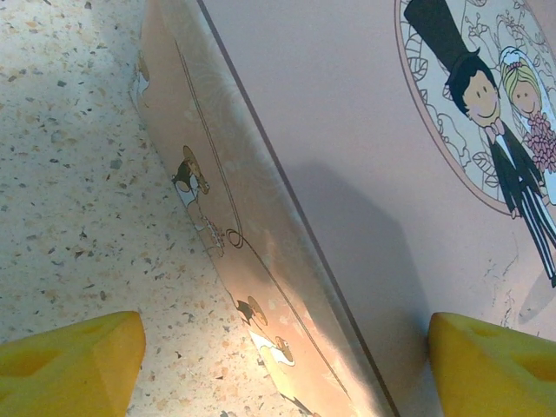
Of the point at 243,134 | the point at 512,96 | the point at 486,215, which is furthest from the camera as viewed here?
the point at 512,96

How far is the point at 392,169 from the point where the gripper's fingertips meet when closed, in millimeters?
56

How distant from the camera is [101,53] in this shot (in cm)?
14.9

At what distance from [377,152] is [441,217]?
0.101 feet

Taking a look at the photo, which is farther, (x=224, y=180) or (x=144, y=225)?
(x=144, y=225)

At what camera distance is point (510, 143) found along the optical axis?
0.429ft

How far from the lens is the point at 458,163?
0.114 meters

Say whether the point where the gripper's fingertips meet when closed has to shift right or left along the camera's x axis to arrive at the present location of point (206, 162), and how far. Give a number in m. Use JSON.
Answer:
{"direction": "left", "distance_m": 0.024}

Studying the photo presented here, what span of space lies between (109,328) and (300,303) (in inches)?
1.88

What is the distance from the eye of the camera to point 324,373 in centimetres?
9.9

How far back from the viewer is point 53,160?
0.133m

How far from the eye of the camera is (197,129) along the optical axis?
10.1 cm

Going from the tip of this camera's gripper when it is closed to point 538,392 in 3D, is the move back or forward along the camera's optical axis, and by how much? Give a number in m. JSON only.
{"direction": "back", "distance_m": 0.037}

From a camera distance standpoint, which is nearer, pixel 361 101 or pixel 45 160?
pixel 361 101

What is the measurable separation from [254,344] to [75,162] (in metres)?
0.110

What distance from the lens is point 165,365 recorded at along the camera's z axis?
13.8 cm

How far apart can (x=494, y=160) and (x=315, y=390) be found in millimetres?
104

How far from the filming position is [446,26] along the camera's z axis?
0.405ft

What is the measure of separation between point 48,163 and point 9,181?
0.047 feet

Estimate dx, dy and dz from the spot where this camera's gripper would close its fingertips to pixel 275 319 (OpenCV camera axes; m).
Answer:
(-0.002, 0.003, 0.020)

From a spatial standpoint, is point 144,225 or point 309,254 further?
point 144,225

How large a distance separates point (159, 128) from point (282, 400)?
0.134 m

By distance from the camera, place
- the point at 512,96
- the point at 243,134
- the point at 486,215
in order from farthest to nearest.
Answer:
1. the point at 512,96
2. the point at 486,215
3. the point at 243,134

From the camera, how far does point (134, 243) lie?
141 mm

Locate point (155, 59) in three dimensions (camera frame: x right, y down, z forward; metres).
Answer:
(-0.039, -0.047, 0.107)

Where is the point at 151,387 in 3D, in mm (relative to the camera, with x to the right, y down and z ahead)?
(-51, 72, 134)

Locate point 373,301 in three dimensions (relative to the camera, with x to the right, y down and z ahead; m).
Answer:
(0.024, 0.023, 0.085)
